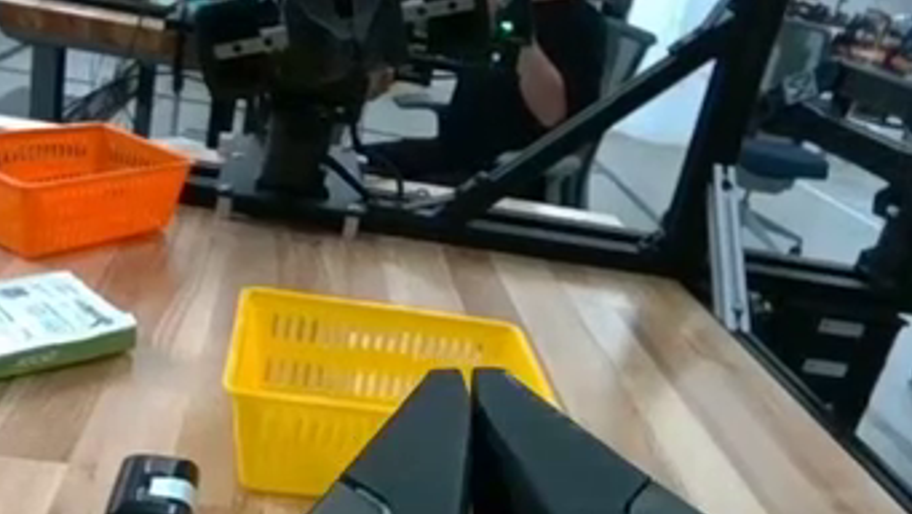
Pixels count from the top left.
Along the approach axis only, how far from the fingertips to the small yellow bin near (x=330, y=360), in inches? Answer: That'd be 13.5in.
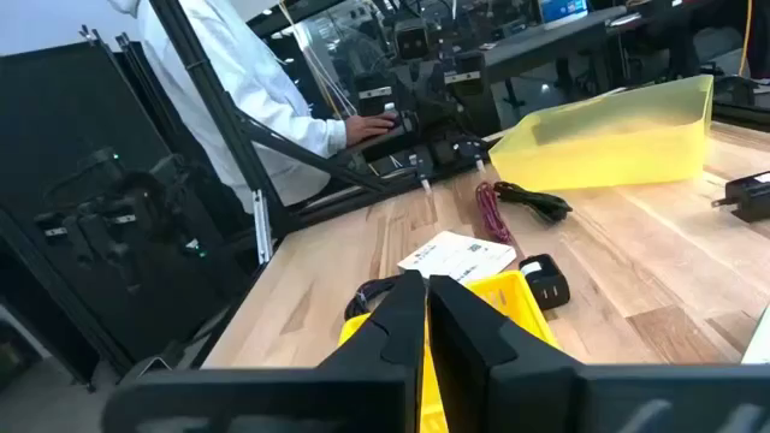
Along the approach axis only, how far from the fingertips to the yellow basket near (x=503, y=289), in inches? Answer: That'd be 7.2in.
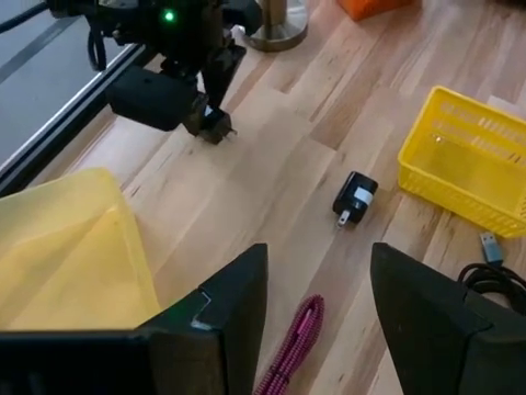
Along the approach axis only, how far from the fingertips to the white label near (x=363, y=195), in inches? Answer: That'd be 9.5in.
